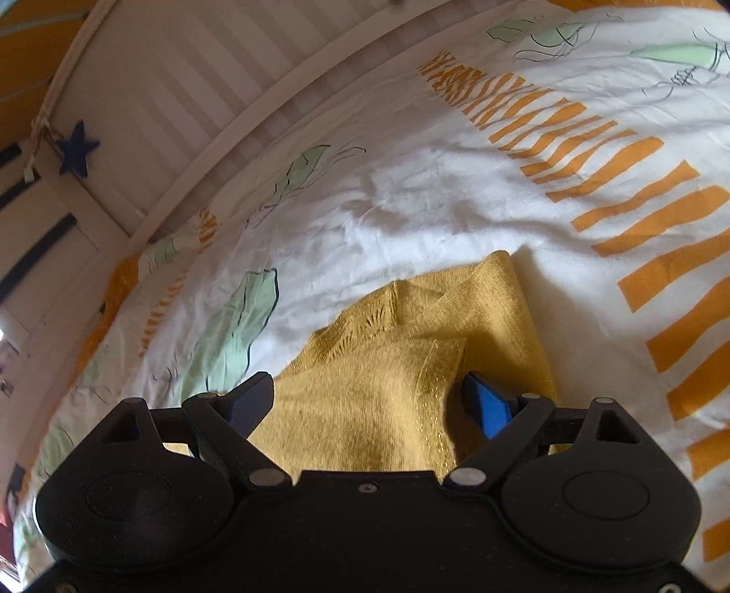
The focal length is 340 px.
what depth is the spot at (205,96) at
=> 835mm or so.
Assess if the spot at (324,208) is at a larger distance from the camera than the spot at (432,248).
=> Yes
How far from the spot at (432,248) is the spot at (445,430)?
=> I'd say 129mm.
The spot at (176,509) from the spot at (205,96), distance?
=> Roughly 1140mm.
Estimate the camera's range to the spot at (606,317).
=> Approximately 117mm.
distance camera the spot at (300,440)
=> Looks like 168mm.
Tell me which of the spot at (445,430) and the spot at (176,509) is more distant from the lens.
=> That would be the spot at (445,430).
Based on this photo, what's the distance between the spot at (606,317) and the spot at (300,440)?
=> That's roughly 160mm.
